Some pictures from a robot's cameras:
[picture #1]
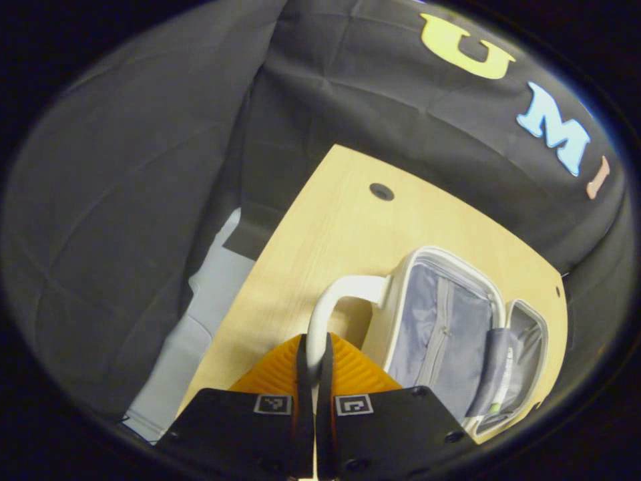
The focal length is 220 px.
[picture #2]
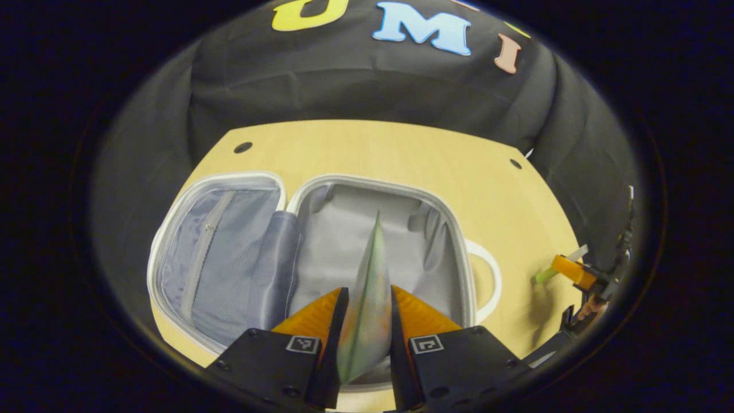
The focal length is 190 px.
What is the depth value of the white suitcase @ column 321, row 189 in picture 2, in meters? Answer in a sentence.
The z-distance from the camera to the white suitcase @ column 321, row 189 in picture 2 is 0.291 meters.
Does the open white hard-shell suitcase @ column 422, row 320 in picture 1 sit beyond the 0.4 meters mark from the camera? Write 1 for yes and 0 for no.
0
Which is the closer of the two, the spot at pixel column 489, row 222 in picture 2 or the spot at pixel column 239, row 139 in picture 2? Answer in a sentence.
Of the two, the spot at pixel column 489, row 222 in picture 2 and the spot at pixel column 239, row 139 in picture 2, the one nearest the camera is the spot at pixel column 489, row 222 in picture 2.
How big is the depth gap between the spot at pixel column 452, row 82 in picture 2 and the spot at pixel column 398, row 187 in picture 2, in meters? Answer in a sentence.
The additional distance from the camera to the spot at pixel column 452, row 82 in picture 2, beyond the spot at pixel column 398, row 187 in picture 2, is 0.256 meters.
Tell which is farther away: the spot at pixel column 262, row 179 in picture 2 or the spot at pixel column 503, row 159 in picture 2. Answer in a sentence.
Between the spot at pixel column 262, row 179 in picture 2 and the spot at pixel column 503, row 159 in picture 2, the more distant from the lens is the spot at pixel column 503, row 159 in picture 2.
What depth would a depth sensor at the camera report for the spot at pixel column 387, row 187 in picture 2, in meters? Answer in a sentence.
As far as I can tell, the spot at pixel column 387, row 187 in picture 2 is 0.282 meters from the camera.
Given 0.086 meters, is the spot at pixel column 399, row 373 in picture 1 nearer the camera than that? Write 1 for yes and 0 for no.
0
